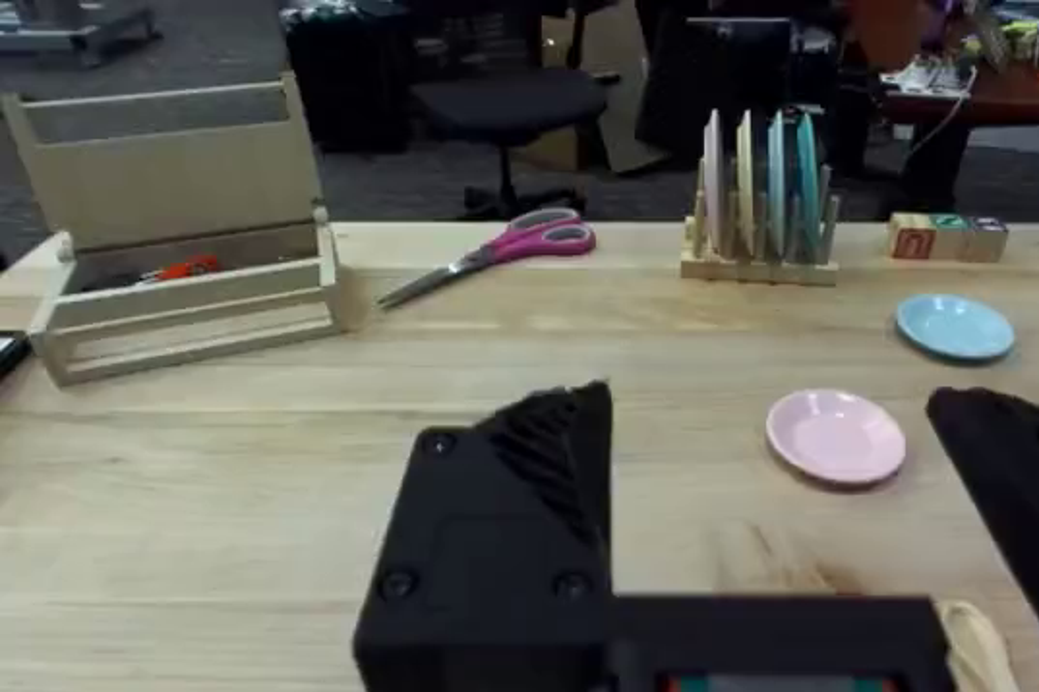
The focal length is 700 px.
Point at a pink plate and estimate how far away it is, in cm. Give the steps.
Location: (836, 435)
Edge pixels: (766, 420), (905, 455)
Span in the image = √((905 - 766)² + (455 - 420)²) = 143 px
Physical span ≈ 7.9 cm
Distance = focal length × physical span / span in the image = 700 × 7.9 / 143 = 38.7 cm
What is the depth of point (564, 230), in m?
0.62
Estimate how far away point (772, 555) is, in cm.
35.6
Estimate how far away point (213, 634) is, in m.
0.32
